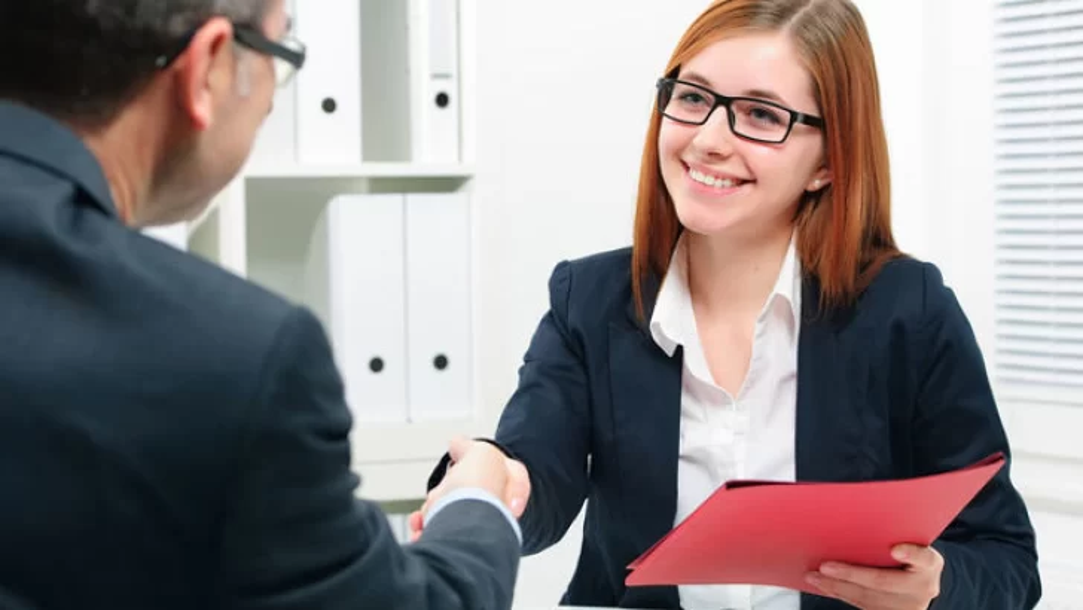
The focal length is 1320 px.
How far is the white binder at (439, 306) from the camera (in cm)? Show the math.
Edges: (436, 194), (440, 419)
True span ≈ 38.9 cm
Span in pixels = √((440 − 436)² + (419 − 194)²) = 225 px
Depth = focal length × true span ÷ span in pixels = 1320 × 38.9 ÷ 225 = 228.2 cm
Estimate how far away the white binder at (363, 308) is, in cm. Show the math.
Edges: (364, 194), (367, 422)
True span ≈ 38.7 cm
Span in pixels = √((367 − 364)² + (422 − 194)²) = 228 px
Depth = focal length × true span ÷ span in pixels = 1320 × 38.7 ÷ 228 = 224.1 cm
